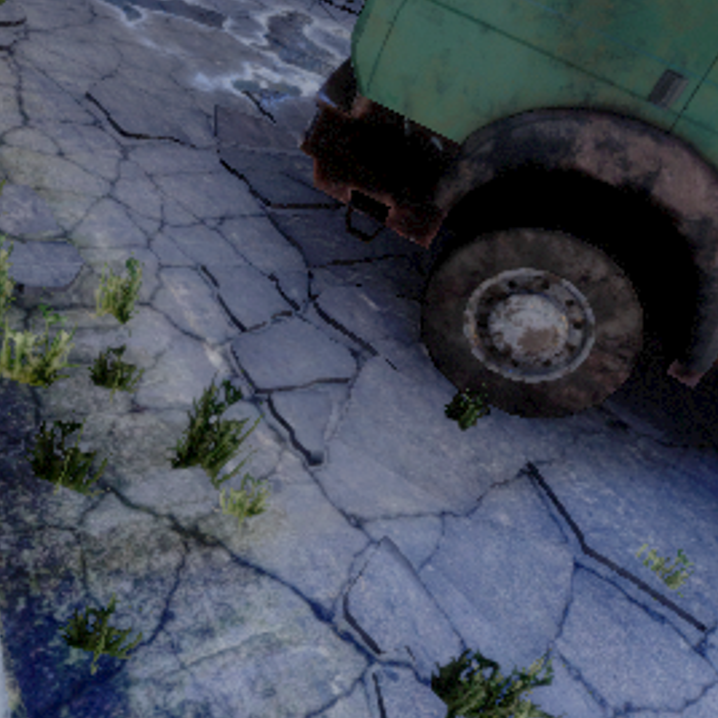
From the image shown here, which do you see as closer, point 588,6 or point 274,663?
point 274,663

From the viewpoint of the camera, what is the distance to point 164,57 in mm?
7901

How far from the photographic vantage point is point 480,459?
5.02m

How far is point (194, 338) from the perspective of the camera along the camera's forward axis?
480 cm

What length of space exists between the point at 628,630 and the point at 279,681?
6.41ft

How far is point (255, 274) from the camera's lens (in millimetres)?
5521

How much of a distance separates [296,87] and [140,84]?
2.04 metres

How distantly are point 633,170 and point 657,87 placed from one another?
42 cm

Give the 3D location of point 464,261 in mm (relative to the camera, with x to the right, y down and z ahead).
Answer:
(590, -599, 5112)

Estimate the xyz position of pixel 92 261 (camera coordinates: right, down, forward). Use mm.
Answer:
(-1608, -596, 4932)

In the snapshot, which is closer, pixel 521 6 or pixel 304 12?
pixel 521 6

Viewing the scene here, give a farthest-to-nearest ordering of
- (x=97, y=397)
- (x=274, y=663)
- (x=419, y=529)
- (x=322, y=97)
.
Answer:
1. (x=322, y=97)
2. (x=419, y=529)
3. (x=97, y=397)
4. (x=274, y=663)

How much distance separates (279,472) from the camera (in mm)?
4296

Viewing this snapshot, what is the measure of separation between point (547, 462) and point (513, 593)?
1.13 meters

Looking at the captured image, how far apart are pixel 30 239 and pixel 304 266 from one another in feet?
6.26

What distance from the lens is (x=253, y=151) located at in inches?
278

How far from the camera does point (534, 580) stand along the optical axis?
4451 millimetres

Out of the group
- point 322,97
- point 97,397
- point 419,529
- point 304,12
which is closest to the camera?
point 97,397

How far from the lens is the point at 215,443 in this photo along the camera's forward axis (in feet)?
13.1

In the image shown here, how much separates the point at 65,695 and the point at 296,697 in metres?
0.88

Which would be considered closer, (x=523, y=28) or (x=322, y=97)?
(x=523, y=28)

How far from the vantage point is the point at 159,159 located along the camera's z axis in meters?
6.26

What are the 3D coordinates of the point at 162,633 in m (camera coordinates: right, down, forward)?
(-0.78, 1.04, 3.35)
